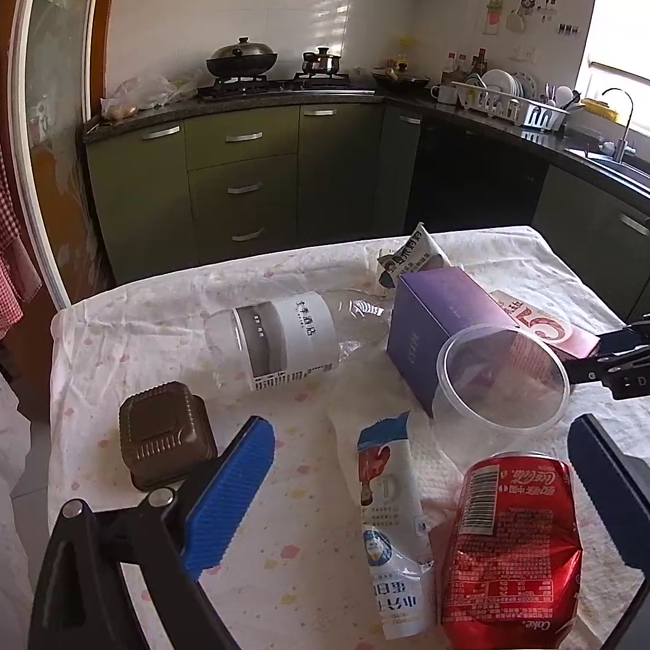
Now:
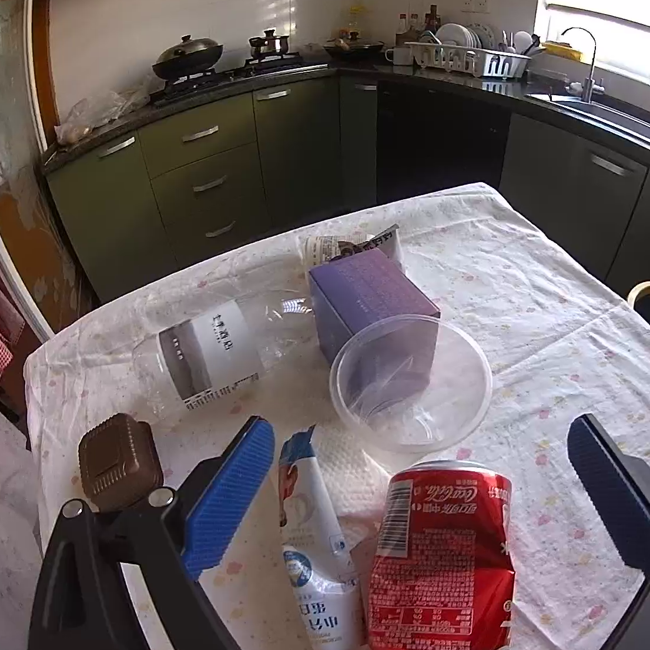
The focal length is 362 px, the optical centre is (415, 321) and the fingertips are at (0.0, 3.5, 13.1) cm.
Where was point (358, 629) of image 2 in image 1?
[432, 610]
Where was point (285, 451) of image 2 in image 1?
[366, 436]
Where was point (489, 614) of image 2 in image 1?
[565, 585]
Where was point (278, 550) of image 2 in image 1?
[351, 532]
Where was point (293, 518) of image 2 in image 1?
[380, 496]
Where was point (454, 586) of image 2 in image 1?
[533, 561]
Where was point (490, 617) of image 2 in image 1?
[565, 588]
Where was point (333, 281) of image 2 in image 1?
[424, 287]
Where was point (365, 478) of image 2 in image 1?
[440, 468]
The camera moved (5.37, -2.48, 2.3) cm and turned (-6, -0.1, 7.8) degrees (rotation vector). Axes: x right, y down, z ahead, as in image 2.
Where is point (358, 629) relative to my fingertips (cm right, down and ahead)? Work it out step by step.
Match in image 1: (432, 610)
Lens distortion: too large to triangulate
Depth by eye ≈ 12.4 cm
Right of the camera ≈ -2.7 cm
Down from the camera ≈ 14.7 cm
From the fingertips = (right, down, depth) − fingertips = (-2.7, 14.7, 12.4) − (0.0, 3.5, 13.1) = (-2.7, 11.2, -0.7) cm
Would closing now pinch that exact spot? no
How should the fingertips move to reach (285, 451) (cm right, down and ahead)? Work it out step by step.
Match in image 1: (366, 436)
Lens distortion: too large to triangulate
Depth by eye ≈ 18.5 cm
Right of the camera ≈ -7.3 cm
Down from the camera ≈ 7.3 cm
From the fingertips = (right, down, depth) − fingertips = (-7.3, 7.3, 18.5) − (0.0, 3.5, 13.1) = (-7.3, 3.8, 5.4) cm
Would closing now pinch that exact spot? no
